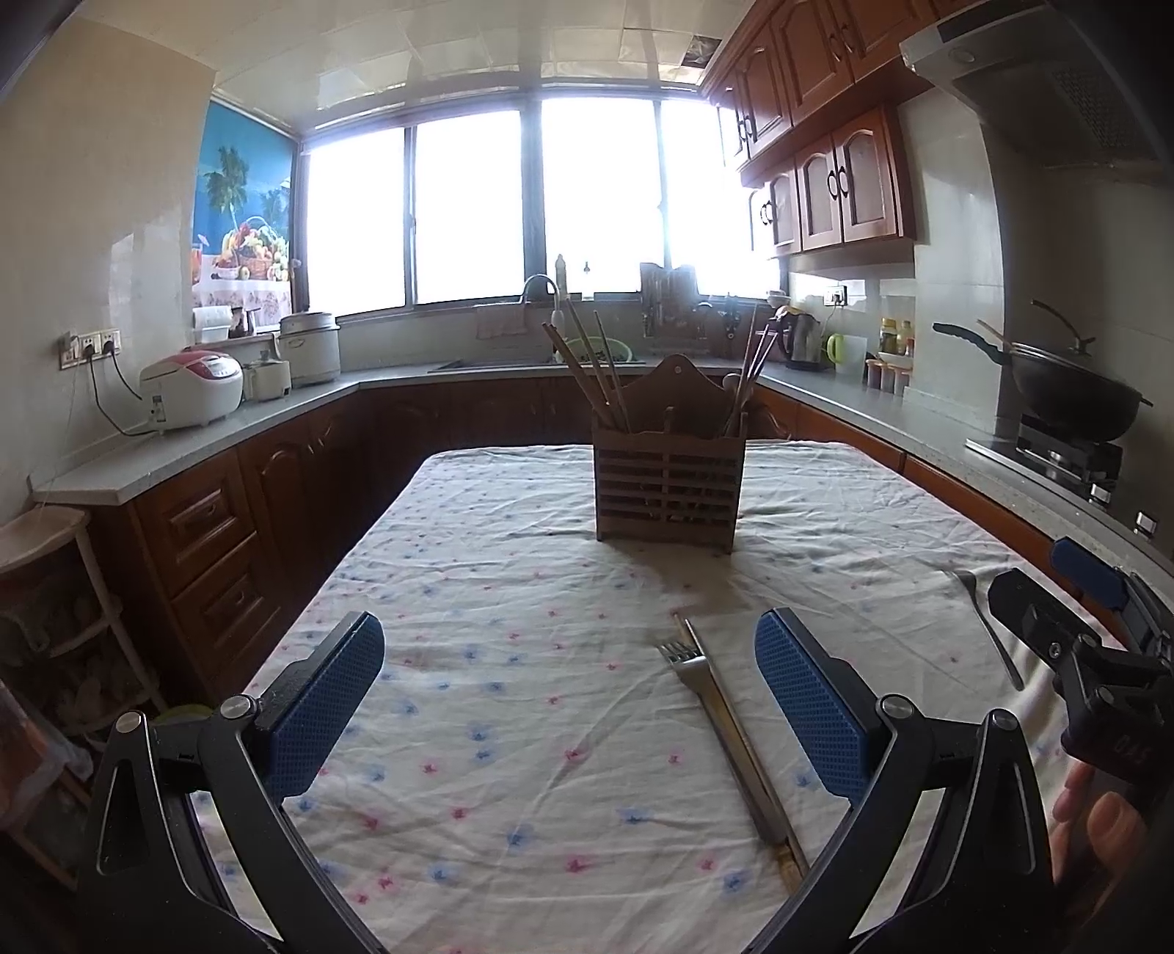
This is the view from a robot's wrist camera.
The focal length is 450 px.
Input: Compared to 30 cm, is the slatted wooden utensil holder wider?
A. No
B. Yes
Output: A
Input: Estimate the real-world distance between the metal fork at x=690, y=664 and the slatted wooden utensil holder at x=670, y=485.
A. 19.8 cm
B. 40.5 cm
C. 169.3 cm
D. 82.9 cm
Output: A
